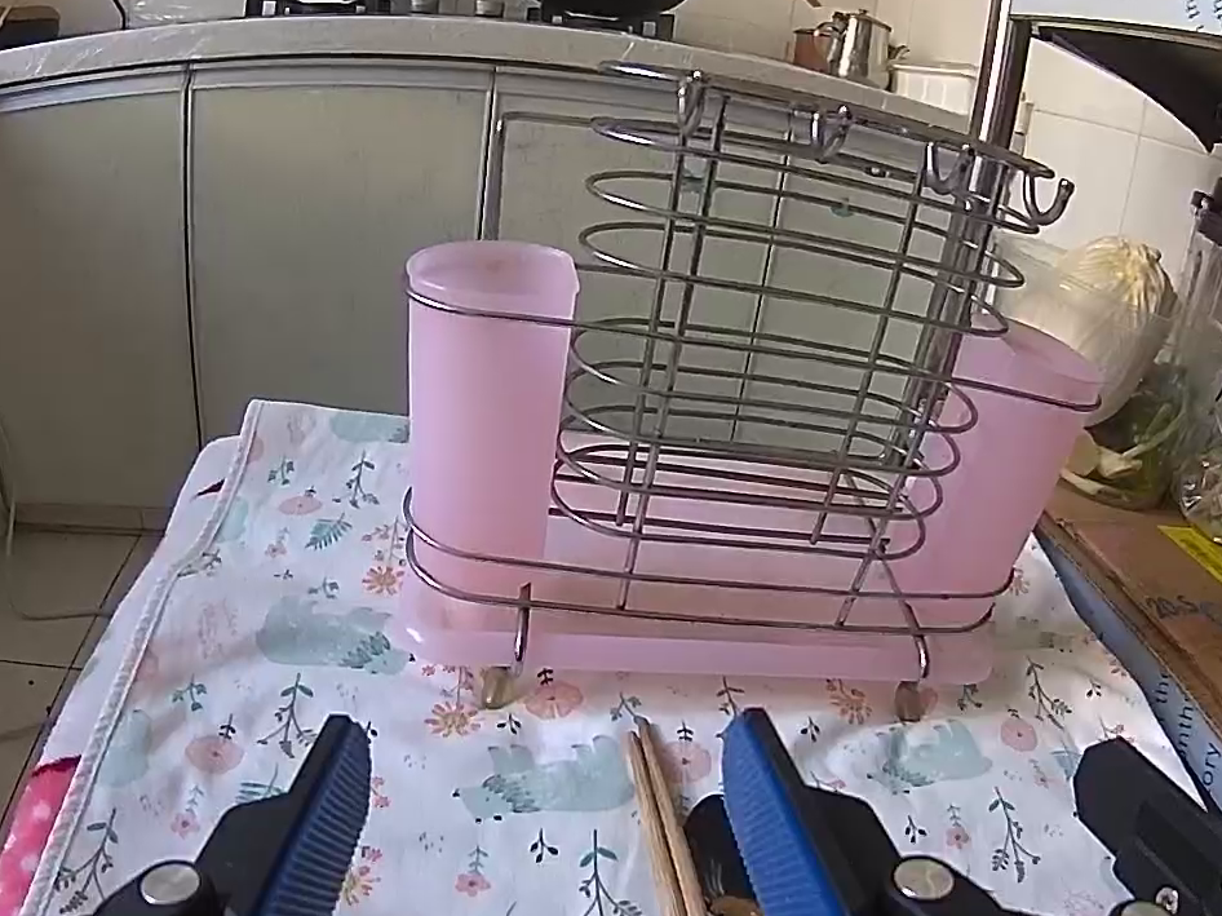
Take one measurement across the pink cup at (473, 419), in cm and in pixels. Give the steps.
True span ≈ 5.2 cm
Opposite edges: (411, 419), (558, 419)
Span in pixels = 558 − 411 = 147 px
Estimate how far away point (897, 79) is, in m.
1.07
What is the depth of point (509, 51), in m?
0.83
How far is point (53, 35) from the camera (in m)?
1.01
